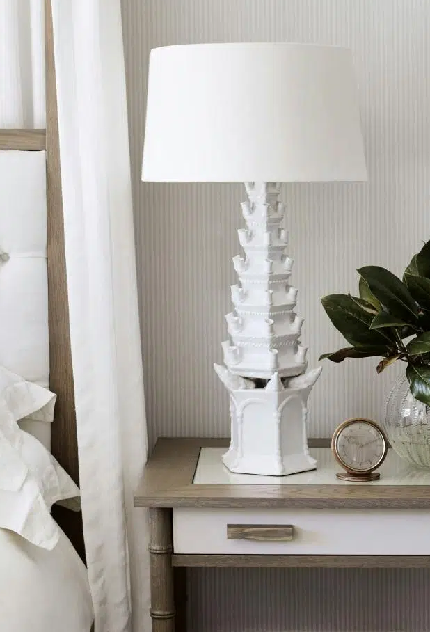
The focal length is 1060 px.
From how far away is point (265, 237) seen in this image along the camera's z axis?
209 centimetres

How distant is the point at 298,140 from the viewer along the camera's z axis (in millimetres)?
1935

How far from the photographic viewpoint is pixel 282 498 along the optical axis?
1972mm

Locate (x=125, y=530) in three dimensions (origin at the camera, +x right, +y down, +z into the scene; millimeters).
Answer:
(-180, 430, 2189)

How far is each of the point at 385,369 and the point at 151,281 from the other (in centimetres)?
59

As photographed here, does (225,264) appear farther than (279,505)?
Yes

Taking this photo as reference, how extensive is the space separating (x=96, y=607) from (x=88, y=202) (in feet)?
2.65

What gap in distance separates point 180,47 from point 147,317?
2.40 feet

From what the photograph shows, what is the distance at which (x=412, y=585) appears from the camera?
2518 mm

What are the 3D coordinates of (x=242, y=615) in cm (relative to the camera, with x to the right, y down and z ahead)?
(7, 70, 254)

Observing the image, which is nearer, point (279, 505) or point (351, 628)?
point (279, 505)

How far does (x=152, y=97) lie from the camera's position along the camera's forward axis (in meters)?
2.02

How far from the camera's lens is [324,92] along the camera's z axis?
1.97 metres

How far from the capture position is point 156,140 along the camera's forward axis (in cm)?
201

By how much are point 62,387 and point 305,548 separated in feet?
2.04

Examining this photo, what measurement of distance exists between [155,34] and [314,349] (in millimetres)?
817

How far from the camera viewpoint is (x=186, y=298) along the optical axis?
2487mm

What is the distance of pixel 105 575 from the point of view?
2.17m

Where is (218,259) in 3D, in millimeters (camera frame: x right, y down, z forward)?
(8, -132, 2468)

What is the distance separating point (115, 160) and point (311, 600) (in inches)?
44.4

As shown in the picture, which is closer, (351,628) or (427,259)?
(427,259)
